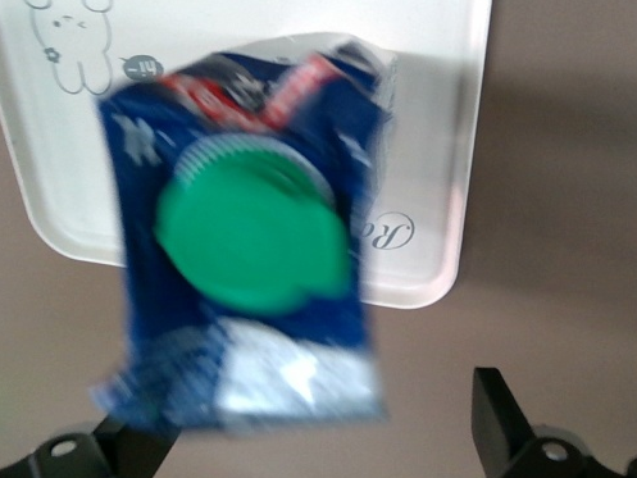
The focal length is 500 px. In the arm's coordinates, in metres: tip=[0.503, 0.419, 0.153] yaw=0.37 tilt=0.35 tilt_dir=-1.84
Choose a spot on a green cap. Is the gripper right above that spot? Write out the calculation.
Green cap: pixel (249, 226)
Going straight down, the gripper lands at: (395, 206)
Error right in the picture ≈ -0.009 m
Error up in the picture ≈ 0.069 m (as if seen from straight overhead; perspective puts the point's pixel below the landing spot)
Picture right, in the arm's axes = (cos(yaw), sin(yaw)) = (cos(0.37), sin(0.37)) = (0.932, 0.362)
Picture up, in the arm's axes = (-sin(yaw), cos(yaw)) = (-0.362, 0.932)
Move = error right × picture right + error up × picture up = -0.009 × (0.932, 0.362) + 0.069 × (-0.362, 0.932) = (-0.033, 0.061) m
New position = tip + move = (0.503, 0.419) + (-0.033, 0.061) = (0.470, 0.480) m
Length of the move = √((-0.033)² + 0.061²) = 0.069 m
Lined up (within 0.02 m)? 0.069 ≥ 0.02, so no
